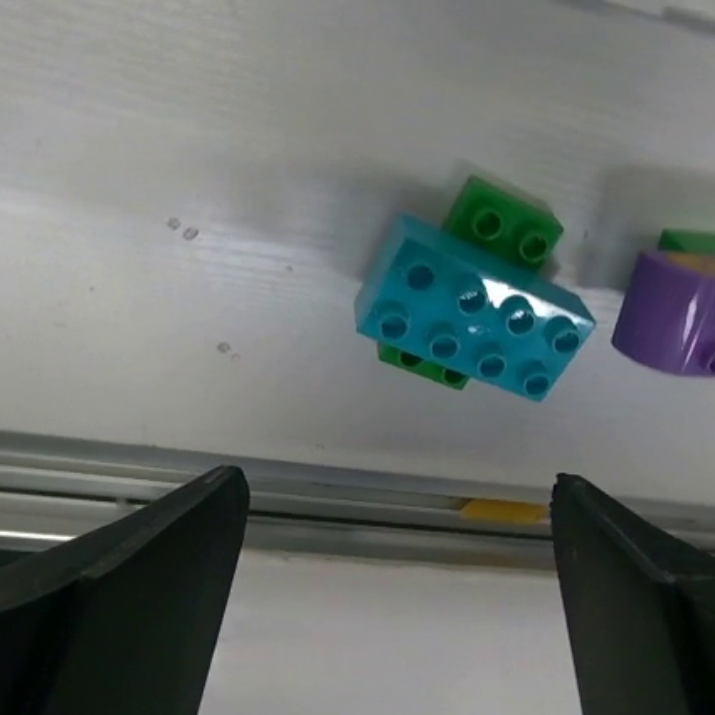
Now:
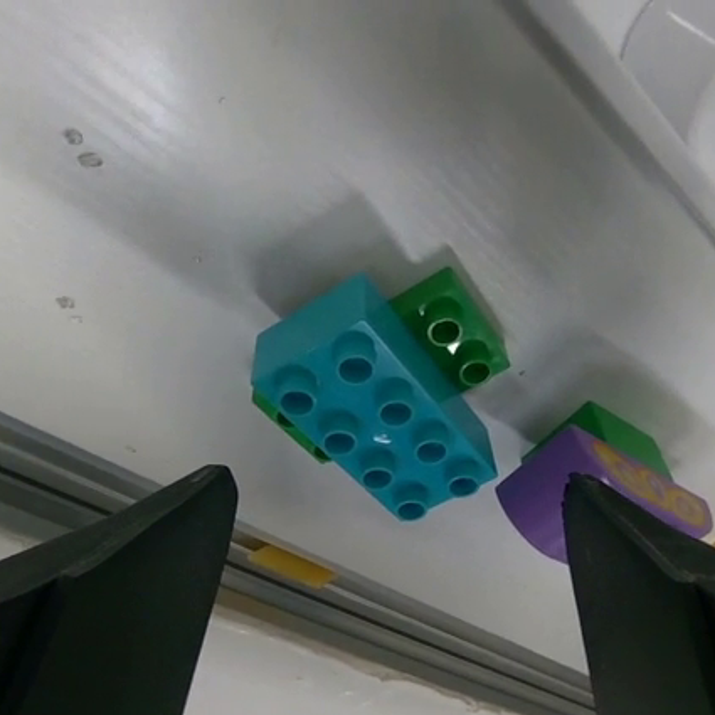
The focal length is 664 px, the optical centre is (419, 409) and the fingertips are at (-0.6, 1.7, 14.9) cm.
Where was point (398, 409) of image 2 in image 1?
[476, 299]
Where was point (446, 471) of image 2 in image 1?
[545, 335]
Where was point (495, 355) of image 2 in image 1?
[545, 226]
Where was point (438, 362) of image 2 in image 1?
[501, 255]
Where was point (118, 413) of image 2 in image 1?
[295, 418]
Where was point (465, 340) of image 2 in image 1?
[512, 226]
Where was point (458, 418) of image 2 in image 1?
[536, 289]
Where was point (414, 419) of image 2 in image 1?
[494, 303]
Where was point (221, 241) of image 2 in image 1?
[297, 246]
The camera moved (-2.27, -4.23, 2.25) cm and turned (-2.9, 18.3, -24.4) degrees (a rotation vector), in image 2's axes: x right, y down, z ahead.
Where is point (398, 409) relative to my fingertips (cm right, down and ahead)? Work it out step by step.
Match in image 1: (476, 299)
Lens distortion: small
Corrected for the turn = (476, 299) rotated by (2.9, -18.3, 24.4) degrees = (316, 252)
Shift in y = 252 - 409 = -157 px
Pixels from centre = 252 - 409 = -157 px
Depth = (focal length * move down - pixels from centre * move ahead) / shift = (664 * (-4.23) - (-157) * 2.25) / (-157) = (-2808.72 - (-353.25)) / (-157) = -2455.47 / (-157) = 15.6 cm
Right of the camera = (x - centre x) * depth / focal length = (398 - 419) * 15.6 / 664 = -0.5 cm
Down from the camera = (y - centre y) * depth / focal length = (409 - 409) * 15.6 / 664 = 0.0 cm
Offset = (right, down, depth) - fingertips = (-0.5, 0.0, 15.6) - (-0.6, 1.7, 14.9) = (0.1, -1.7, 0.7) cm
Between the fingers? no
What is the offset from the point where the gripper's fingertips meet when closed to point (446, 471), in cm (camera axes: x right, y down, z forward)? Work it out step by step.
Match in image 1: (545, 335)
Lens distortion: small
Corrected for the turn = (545, 335) rotated by (2.9, -18.3, 24.4) degrees = (364, 317)
Shift in y = 317 - 471 = -154 px
Pixels from centre = 317 - 409 = -92 px
Depth = (focal length * move down - pixels from centre * move ahead) / shift = (664 * (-4.23) - (-92) * 2.25) / (-154) = (-2808.72 - (-207)) / (-154) = -2601.72 / (-154) = 16.9 cm
Right of the camera = (x - centre x) * depth / focal length = (446 - 419) * 16.9 / 664 = 0.7 cm
Down from the camera = (y - centre y) * depth / focal length = (471 - 409) * 16.9 / 664 = 1.6 cm
Offset = (right, down, depth) - fingertips = (0.7, 1.6, 16.9) - (-0.6, 1.7, 14.9) = (1.3, -0.1, 2.0) cm
Between the fingers? maybe
